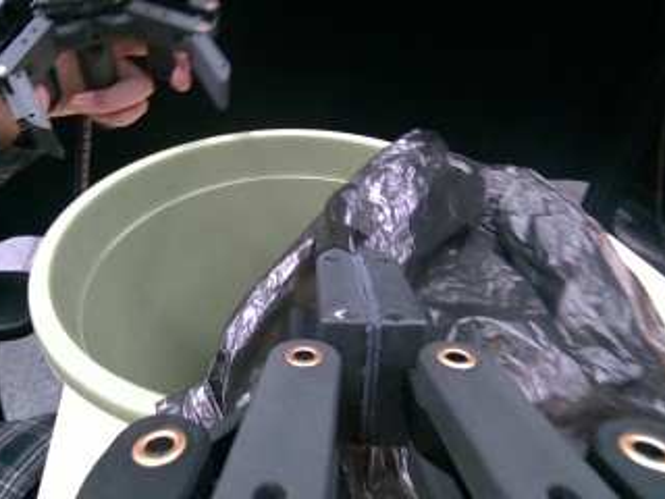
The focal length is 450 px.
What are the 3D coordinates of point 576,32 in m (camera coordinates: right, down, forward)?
(0.682, -0.609, 1.297)

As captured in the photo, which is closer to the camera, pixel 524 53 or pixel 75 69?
pixel 75 69

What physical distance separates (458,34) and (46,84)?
1.184 meters

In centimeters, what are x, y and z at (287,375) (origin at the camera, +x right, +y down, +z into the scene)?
(-0.7, 1.9, 6.6)

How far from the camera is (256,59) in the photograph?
1.124 meters

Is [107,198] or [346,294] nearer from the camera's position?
[346,294]

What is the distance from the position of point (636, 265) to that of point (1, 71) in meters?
0.590

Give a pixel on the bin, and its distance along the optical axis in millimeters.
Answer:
(158, 273), 279 millimeters

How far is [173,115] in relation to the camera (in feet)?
3.778

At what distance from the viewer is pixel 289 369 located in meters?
0.068

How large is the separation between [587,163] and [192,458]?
1807 millimetres

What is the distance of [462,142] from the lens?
142.8 centimetres

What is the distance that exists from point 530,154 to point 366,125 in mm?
596

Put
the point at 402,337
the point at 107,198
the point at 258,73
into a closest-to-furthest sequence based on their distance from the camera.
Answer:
the point at 402,337
the point at 107,198
the point at 258,73

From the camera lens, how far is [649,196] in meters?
1.532

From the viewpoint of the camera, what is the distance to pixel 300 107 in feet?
4.024

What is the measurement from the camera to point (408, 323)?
3.10 inches

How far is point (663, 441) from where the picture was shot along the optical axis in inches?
2.24

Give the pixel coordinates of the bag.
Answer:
(514, 258)
